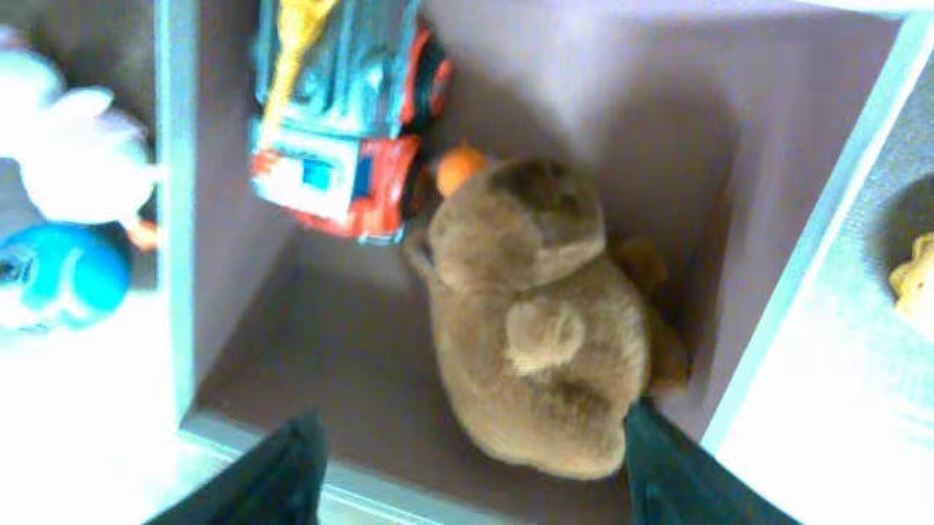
For the blue ball at [63, 264] and the brown plush at [556, 343], the object closer to the fingertips of the gripper is the brown plush.
Measured from the gripper's fingertips, the farther of the plush toy at [73, 140] and the small orange ball at [461, 162] is the plush toy.
